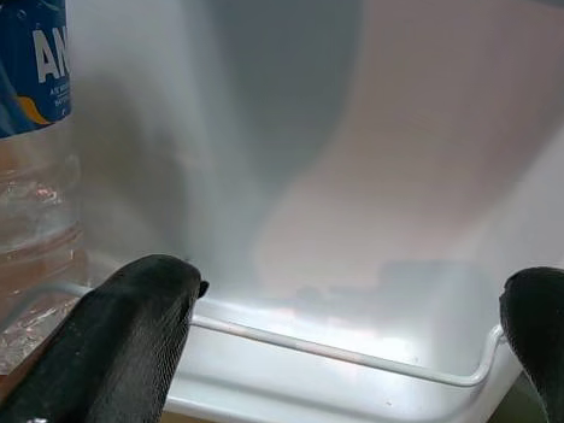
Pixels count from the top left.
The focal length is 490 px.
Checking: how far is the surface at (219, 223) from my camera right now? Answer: 24.2 cm.
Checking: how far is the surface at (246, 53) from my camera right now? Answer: 20.1 cm.
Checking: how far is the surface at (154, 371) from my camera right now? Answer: 7.9 cm.
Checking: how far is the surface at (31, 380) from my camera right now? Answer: 6.0 cm.
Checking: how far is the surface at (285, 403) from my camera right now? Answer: 20.4 cm.
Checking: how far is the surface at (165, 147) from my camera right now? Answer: 22.8 cm.
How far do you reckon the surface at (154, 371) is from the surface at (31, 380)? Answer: 2.2 cm.
